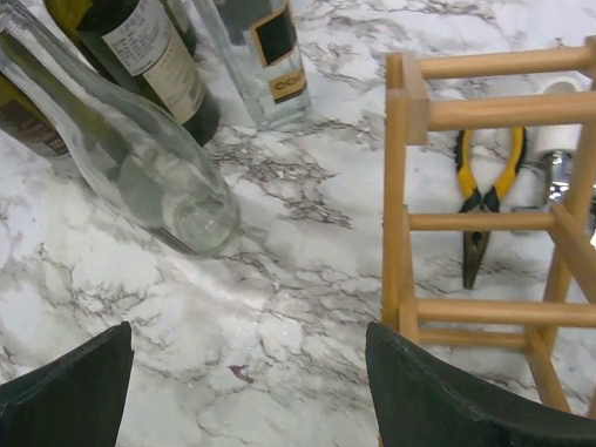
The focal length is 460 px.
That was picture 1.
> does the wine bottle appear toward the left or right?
left
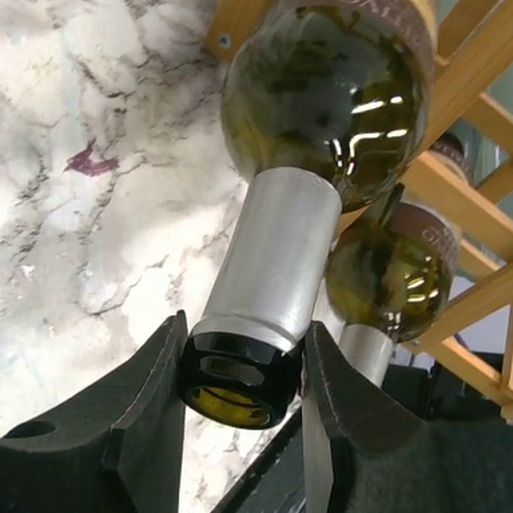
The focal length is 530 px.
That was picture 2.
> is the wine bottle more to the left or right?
right
